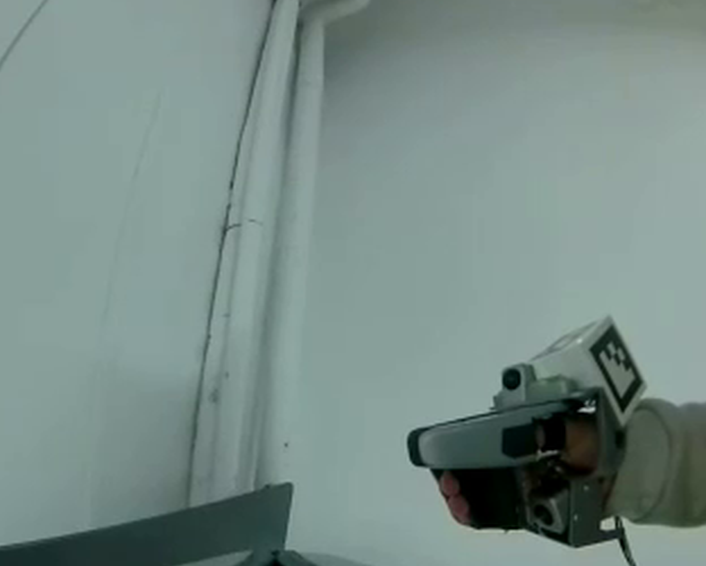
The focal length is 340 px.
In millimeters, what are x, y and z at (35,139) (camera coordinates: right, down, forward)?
(-409, -236, 357)

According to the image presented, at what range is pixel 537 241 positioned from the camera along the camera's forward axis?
1014mm

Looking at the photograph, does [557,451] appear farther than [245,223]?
No

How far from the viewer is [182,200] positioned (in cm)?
63.3

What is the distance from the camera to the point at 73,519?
30.0cm

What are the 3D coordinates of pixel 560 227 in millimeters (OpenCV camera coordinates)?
(613, -188, 1024)

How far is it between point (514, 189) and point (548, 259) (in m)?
0.245

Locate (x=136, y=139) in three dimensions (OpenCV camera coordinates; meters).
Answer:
(-0.356, -0.276, 0.537)

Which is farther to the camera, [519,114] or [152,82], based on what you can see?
[519,114]

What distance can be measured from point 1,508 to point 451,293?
105.1 cm

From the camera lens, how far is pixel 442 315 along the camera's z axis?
3.096 feet

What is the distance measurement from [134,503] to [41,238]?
1.478 ft

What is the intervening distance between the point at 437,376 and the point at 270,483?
1.648 ft

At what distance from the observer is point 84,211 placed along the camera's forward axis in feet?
1.398

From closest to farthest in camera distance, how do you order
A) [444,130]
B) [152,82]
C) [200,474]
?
[200,474]
[152,82]
[444,130]

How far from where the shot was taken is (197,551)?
0.389 metres

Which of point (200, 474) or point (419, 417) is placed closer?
point (200, 474)

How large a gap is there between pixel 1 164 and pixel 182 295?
1.225 ft

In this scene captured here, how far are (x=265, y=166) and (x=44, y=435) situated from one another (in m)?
0.707

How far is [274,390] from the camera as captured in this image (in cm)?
76.7

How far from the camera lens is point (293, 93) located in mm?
1196

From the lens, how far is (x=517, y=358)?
2.898 ft

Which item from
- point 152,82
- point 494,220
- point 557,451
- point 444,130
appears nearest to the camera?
point 557,451
